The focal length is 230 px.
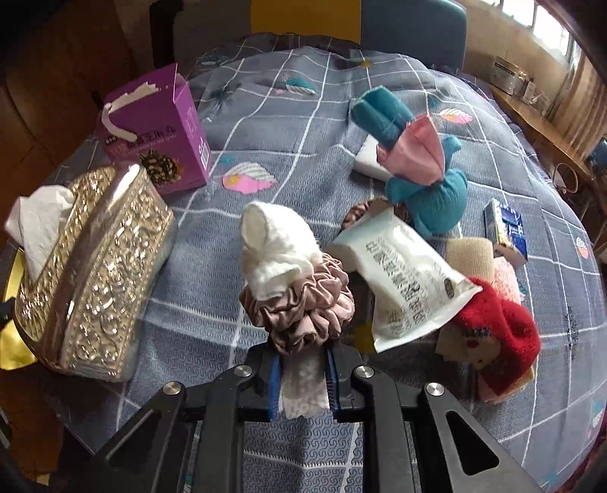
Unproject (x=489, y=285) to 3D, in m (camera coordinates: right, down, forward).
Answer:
(0.128, 0.014, 0.120)

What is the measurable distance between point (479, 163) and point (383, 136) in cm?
23.1

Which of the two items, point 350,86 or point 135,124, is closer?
point 135,124

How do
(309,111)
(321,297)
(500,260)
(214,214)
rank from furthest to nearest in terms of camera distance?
(309,111), (214,214), (500,260), (321,297)

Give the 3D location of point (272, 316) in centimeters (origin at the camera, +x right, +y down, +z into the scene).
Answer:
(-1.2, 2.1, 9.4)

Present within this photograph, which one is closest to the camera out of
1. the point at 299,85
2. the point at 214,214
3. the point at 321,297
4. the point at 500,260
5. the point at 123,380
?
the point at 321,297

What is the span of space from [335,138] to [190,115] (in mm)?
184

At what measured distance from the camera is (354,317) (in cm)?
17.9

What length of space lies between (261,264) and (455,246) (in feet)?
0.563

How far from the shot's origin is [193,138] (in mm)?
202

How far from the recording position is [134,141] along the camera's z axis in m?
0.166

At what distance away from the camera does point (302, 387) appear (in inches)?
3.74

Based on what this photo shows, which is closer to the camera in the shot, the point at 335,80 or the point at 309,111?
the point at 309,111

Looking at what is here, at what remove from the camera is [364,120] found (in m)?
0.158

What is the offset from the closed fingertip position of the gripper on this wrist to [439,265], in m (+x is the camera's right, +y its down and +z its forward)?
(0.093, -0.036, 0.011)

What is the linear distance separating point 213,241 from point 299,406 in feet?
0.567

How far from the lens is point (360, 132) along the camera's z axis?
26.9 centimetres

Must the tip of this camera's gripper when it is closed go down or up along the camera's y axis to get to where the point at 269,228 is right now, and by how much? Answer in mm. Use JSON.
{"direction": "up", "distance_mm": 51}

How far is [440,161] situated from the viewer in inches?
6.36

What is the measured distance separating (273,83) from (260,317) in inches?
19.57

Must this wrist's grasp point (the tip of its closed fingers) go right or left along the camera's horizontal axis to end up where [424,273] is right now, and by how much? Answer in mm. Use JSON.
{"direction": "right", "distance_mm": 82}

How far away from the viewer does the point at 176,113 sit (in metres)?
0.159

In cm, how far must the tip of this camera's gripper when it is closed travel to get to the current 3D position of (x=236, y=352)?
7.2

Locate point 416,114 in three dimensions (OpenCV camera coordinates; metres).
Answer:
(0.192, -0.251, 0.295)

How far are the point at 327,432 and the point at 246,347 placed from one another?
0.298 ft

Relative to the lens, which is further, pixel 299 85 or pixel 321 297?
pixel 299 85

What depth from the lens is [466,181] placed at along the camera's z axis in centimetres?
18.6
